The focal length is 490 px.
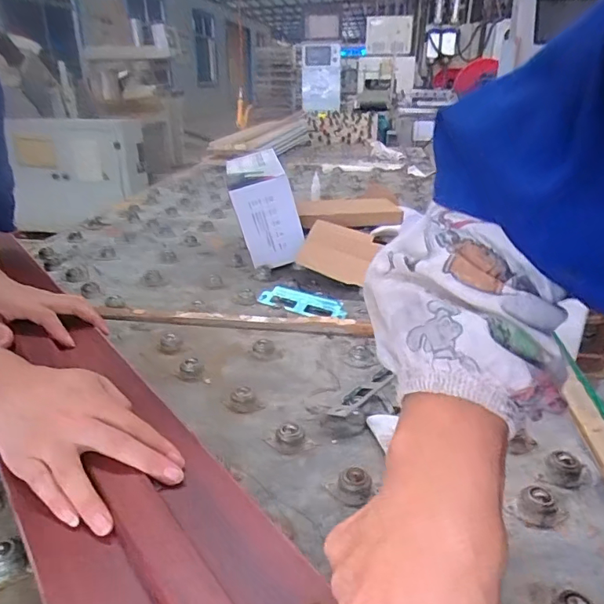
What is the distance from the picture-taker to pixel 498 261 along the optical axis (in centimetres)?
24.3

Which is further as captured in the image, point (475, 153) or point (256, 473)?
point (256, 473)

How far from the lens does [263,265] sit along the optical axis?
0.831 metres

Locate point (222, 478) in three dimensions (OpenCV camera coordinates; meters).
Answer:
(-0.059, 0.131, 0.362)

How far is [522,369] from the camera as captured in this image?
0.208m

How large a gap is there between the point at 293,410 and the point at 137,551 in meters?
0.228

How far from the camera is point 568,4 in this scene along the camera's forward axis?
2032 millimetres

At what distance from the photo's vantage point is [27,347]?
524 mm

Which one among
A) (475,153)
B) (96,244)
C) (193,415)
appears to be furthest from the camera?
(96,244)

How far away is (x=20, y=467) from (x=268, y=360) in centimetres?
28.8

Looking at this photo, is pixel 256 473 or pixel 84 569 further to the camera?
pixel 256 473

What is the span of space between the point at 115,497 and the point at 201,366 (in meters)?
0.239

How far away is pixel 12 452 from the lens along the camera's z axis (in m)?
0.354

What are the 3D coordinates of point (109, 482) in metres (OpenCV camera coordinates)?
(-0.134, 0.126, 0.340)

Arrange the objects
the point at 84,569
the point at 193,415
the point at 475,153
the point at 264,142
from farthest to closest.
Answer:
1. the point at 264,142
2. the point at 193,415
3. the point at 84,569
4. the point at 475,153

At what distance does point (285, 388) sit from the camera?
1.732 ft

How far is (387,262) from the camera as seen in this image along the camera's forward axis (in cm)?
29.4

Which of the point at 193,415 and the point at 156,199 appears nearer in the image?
the point at 193,415

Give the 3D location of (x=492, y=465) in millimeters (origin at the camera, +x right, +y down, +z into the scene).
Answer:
(83, 71, 212)

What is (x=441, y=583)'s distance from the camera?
0.199 m

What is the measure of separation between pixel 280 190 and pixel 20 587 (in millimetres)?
605

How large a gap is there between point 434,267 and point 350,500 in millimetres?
223

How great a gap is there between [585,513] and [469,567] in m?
0.238
